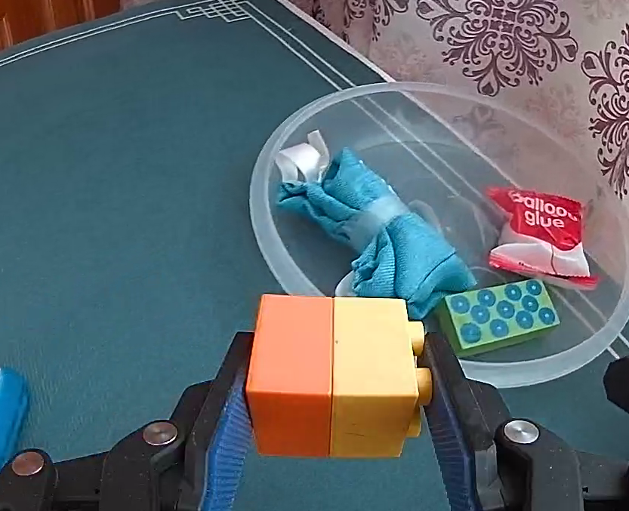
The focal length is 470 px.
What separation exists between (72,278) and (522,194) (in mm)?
265

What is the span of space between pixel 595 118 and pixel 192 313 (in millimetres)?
314

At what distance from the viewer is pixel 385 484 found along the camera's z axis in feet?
0.58

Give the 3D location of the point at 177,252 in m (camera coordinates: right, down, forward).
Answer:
(-0.076, -0.001, 0.250)

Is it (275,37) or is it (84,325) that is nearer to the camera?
(84,325)

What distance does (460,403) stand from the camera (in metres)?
0.09

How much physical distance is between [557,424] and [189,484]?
19.3 cm

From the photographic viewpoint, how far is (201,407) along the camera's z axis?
8.7 centimetres

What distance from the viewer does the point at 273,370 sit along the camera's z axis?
102mm

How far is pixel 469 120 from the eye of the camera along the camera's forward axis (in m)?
0.32

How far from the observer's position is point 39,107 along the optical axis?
0.33 metres

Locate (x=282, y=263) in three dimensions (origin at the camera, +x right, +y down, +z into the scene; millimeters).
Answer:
(-14, 3, 207)

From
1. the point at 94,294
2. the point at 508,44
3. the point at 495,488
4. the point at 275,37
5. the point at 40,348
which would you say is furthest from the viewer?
the point at 275,37

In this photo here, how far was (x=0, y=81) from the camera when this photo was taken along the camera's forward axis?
0.35 metres

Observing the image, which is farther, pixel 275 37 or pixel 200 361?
pixel 275 37

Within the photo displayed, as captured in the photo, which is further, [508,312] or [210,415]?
[508,312]

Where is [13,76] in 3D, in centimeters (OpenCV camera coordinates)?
(-29.7, -16.6, 35.9)

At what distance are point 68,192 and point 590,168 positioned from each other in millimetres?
347

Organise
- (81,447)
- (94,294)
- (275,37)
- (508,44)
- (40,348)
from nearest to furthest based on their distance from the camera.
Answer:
(81,447), (40,348), (94,294), (508,44), (275,37)

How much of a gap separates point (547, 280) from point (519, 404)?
0.07 metres

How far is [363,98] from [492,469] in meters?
0.27

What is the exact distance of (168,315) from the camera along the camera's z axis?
22.4 cm

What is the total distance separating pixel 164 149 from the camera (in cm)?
30.3
